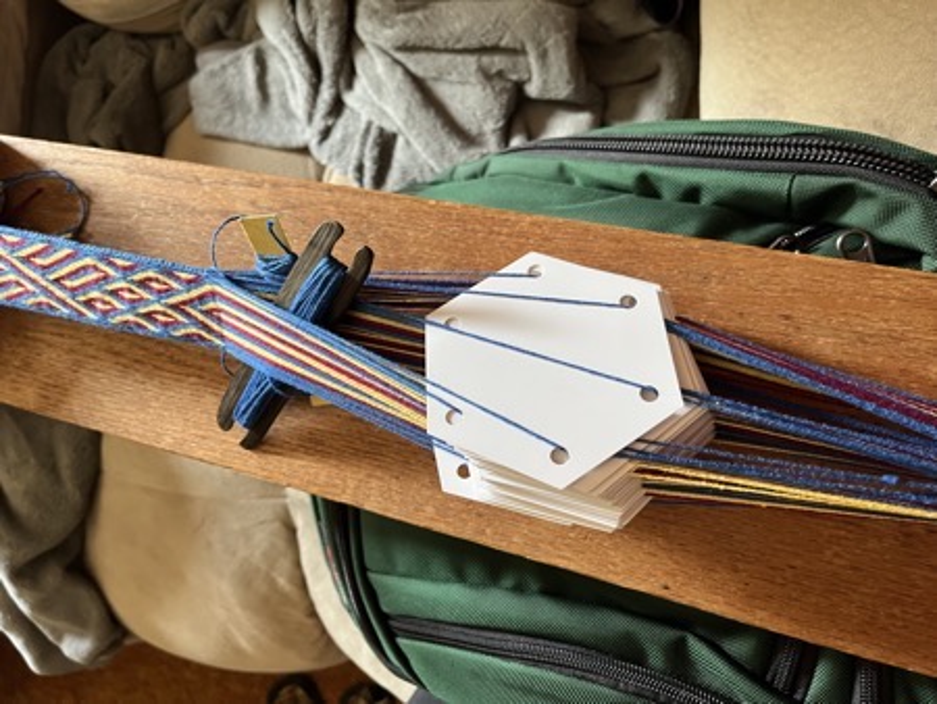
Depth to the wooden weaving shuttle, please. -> Looks like 56 centimetres.
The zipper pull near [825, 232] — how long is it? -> Roughly 4 centimetres at its longest.
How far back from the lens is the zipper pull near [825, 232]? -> The depth is 58 centimetres.
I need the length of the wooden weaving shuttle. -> Roughly 9 centimetres.
